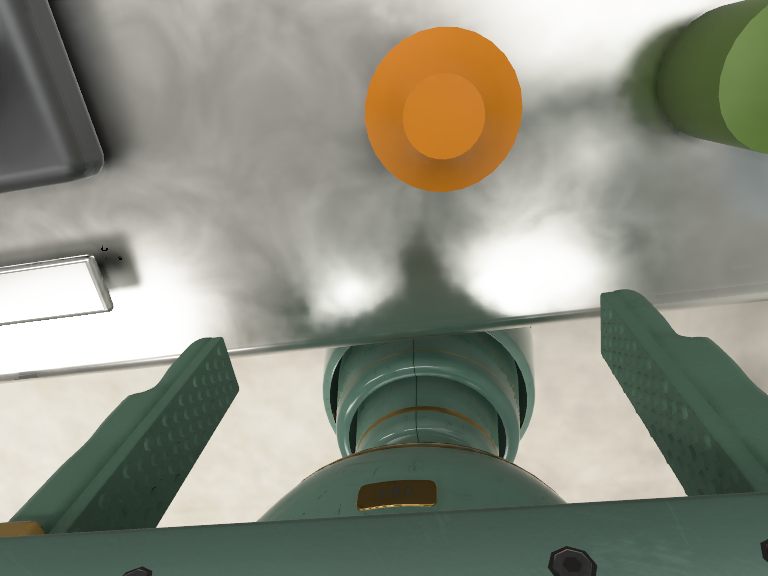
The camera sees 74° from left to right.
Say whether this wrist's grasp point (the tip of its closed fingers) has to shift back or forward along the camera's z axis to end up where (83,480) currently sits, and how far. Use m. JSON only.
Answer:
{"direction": "back", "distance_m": 0.052}

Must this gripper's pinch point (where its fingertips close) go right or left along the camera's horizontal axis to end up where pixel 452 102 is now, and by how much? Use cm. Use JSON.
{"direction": "right", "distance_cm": 2.0}

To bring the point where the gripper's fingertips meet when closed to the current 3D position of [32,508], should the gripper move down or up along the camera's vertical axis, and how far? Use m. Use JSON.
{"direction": "down", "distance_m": 0.024}

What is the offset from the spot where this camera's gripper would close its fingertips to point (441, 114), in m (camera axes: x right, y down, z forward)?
(0.016, -0.086, 0.049)

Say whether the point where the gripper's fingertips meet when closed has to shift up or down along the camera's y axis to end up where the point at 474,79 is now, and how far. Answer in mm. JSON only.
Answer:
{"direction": "up", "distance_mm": 98}

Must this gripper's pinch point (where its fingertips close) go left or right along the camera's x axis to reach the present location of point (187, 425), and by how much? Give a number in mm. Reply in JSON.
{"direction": "left", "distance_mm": 57}

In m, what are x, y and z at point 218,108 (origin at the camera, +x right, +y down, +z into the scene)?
(-0.096, -0.105, 0.295)

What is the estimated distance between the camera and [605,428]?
4.458 ft

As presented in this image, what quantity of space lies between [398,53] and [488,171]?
63 mm

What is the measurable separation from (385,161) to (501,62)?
0.206 ft

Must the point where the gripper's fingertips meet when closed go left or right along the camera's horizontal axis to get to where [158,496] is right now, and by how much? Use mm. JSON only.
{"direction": "left", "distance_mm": 58}

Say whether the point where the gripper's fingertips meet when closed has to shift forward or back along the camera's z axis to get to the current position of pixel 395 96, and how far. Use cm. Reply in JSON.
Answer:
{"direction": "forward", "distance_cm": 5.5}

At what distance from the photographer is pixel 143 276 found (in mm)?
341

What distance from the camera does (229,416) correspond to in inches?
57.02

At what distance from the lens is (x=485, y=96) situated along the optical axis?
0.654ft

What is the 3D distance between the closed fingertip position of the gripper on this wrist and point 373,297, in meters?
0.182

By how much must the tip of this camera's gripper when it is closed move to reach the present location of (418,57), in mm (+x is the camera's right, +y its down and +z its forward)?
(7, -111, 54)

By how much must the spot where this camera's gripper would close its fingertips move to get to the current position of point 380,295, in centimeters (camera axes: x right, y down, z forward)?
(-0.9, -1.2, 18.0)

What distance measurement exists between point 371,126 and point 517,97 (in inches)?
2.48

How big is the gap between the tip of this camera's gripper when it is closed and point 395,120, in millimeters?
103
